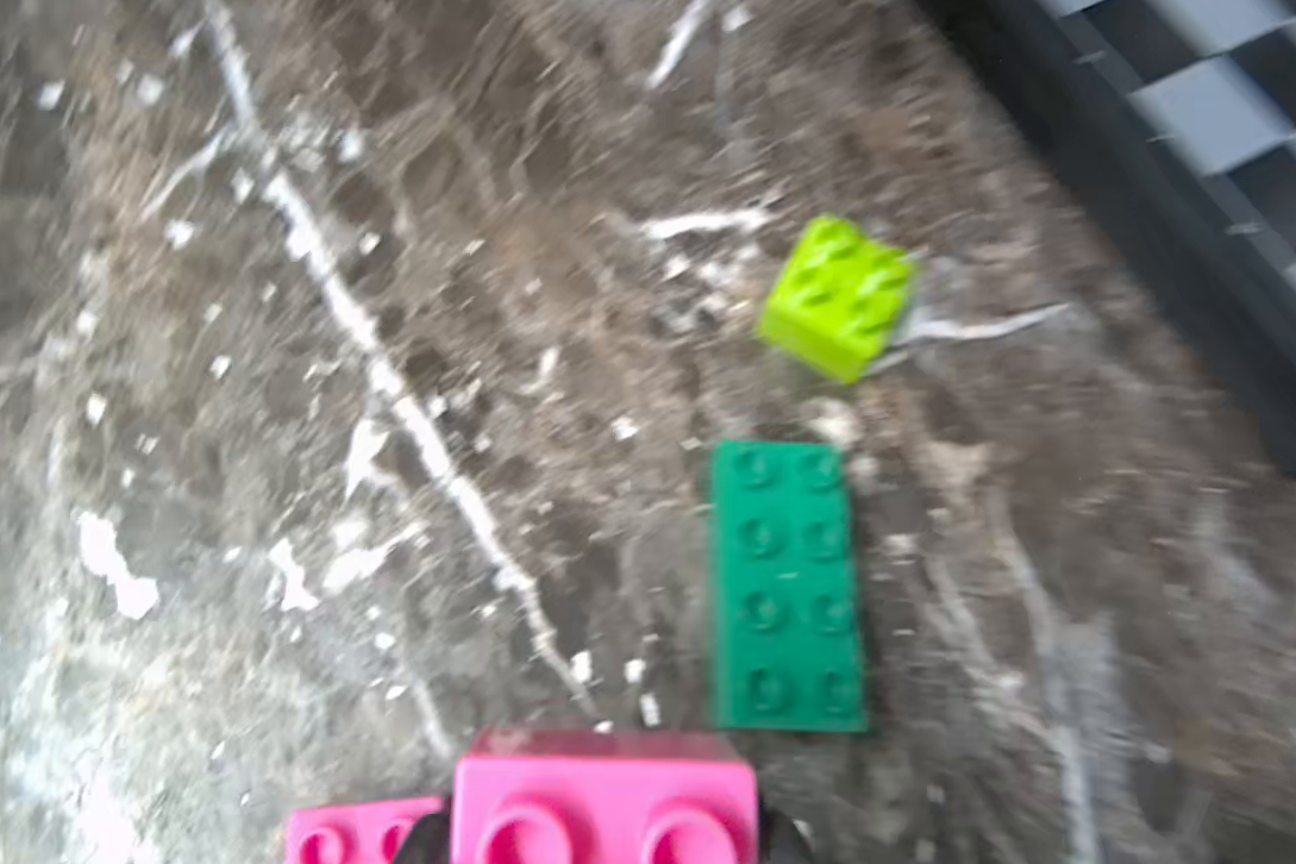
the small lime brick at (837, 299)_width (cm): 3
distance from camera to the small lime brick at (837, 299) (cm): 22
